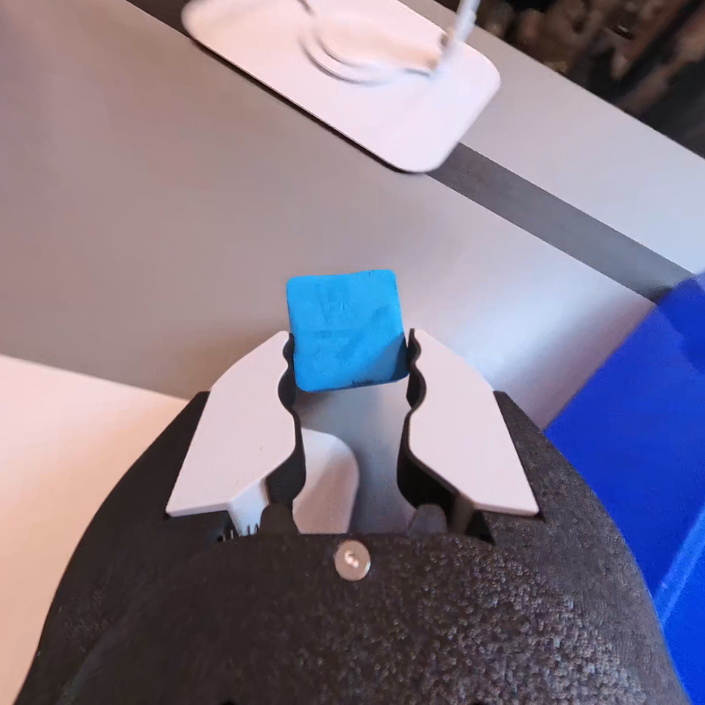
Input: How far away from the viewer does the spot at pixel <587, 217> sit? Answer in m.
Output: Roughly 0.238 m.
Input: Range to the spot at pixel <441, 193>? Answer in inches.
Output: Roughly 8.8 in.
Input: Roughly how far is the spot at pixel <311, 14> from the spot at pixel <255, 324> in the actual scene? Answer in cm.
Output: Roughly 27.7 cm.
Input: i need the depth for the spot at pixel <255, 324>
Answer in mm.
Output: Roughly 173 mm.
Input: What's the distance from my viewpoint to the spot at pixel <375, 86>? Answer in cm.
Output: Roughly 23.7 cm.
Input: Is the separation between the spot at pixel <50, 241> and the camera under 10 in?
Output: Yes.
